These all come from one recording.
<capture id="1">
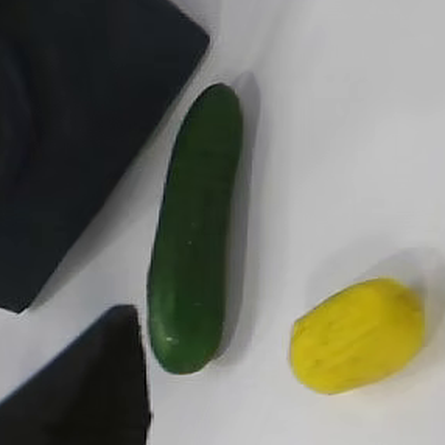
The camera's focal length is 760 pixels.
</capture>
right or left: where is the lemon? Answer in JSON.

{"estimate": "right"}

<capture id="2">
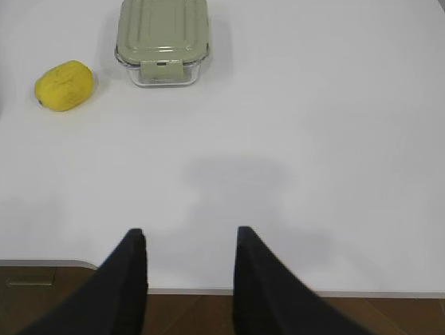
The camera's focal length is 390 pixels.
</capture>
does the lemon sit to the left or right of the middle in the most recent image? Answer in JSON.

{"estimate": "left"}

